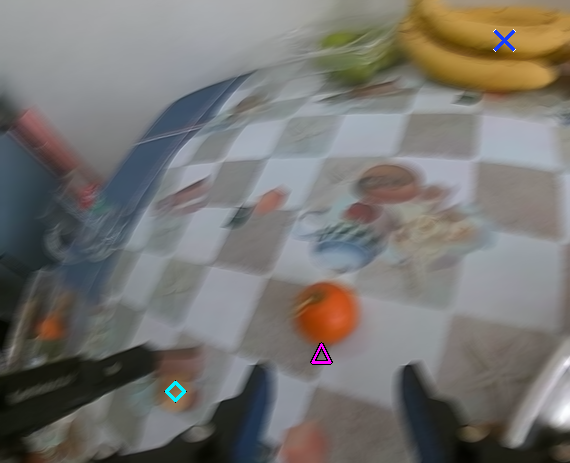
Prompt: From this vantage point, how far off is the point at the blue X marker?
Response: 8.4 inches

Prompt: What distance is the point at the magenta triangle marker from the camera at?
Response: 7.3 inches

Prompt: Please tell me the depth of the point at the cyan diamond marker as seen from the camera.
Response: 8.2 inches

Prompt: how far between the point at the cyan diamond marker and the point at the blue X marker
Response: 16.3 inches

